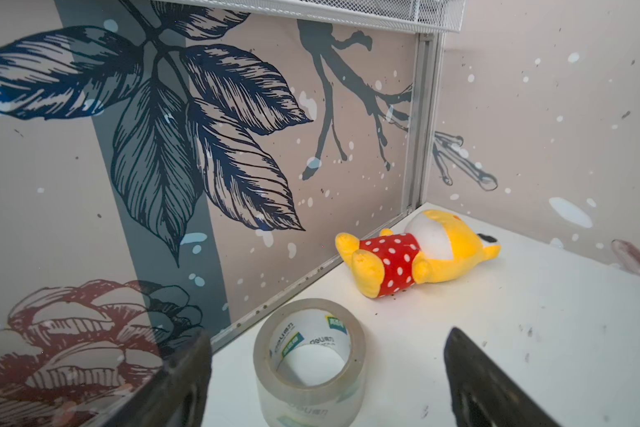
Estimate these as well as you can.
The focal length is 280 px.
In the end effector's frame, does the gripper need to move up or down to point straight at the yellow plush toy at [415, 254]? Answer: down
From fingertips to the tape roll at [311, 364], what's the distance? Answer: 0.229 meters
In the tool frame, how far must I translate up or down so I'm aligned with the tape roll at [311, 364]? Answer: 0.197 meters down
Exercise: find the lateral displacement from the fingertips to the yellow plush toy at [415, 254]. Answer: 0.118 meters right
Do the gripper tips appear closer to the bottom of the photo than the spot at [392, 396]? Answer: no
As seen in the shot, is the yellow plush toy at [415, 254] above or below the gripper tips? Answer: above
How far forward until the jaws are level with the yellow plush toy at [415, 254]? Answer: 0.216 meters
